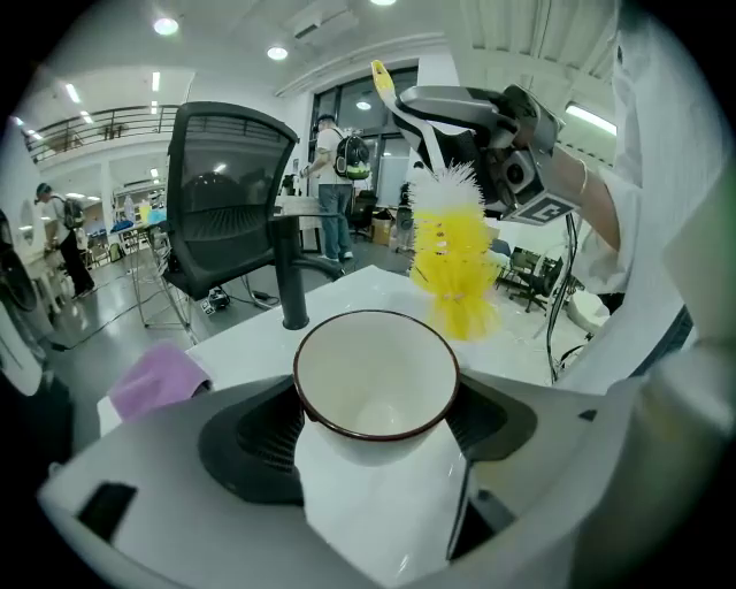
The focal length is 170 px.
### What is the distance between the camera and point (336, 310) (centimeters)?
33.8 centimeters.

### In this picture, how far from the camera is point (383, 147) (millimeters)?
It's 3347 millimeters away.

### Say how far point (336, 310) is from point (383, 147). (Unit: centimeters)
About 452.0 centimeters, straight-line.

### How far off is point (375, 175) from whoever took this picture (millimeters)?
About 3686 millimeters from the camera.

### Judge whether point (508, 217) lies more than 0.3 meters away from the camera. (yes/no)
no

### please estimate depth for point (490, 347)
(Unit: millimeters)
Around 279 millimeters.

